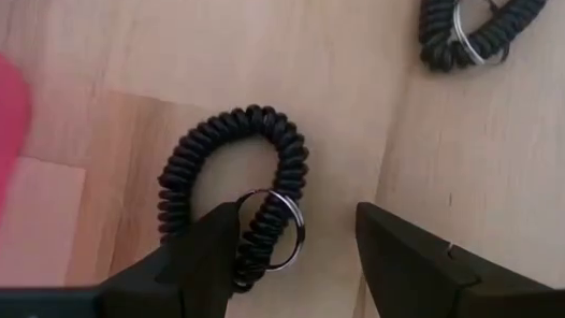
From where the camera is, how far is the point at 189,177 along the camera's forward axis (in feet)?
0.325

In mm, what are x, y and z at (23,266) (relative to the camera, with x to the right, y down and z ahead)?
(-78, 32, 99)

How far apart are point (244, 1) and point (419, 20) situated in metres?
0.053

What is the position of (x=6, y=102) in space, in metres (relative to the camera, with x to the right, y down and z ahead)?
(-0.080, -0.016, 0.096)

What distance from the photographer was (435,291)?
2.60 inches

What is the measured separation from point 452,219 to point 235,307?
0.071 m

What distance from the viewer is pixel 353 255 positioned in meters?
0.106

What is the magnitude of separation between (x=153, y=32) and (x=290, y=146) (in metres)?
0.054

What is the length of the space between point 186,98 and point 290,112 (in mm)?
31

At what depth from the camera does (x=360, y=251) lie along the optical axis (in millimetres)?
101

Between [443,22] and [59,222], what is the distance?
0.420 feet

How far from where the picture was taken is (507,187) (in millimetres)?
110

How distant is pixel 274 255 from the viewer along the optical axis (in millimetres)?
104

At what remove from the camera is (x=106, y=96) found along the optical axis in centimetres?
10.1

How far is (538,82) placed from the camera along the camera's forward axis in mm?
111

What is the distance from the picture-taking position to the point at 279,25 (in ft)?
0.344

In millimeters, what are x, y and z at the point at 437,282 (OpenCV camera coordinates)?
(29, 23, 65)
